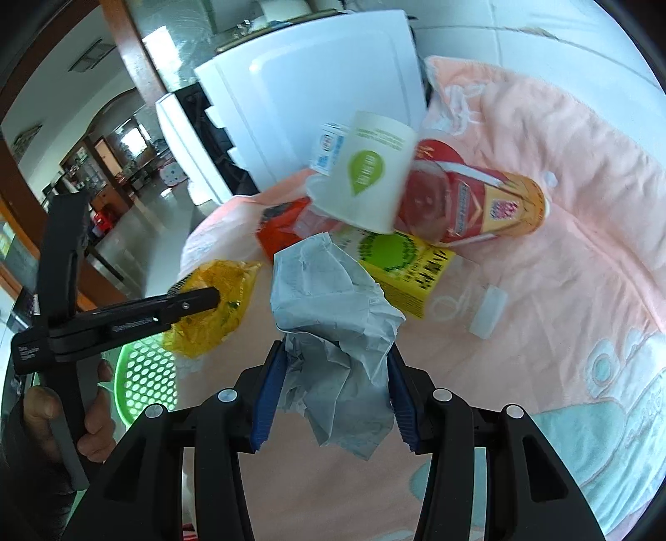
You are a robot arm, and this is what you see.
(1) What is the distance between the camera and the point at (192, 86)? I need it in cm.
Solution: 26.2 cm
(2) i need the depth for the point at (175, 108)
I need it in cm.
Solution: 27.0 cm
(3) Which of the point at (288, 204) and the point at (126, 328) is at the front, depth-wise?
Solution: the point at (126, 328)
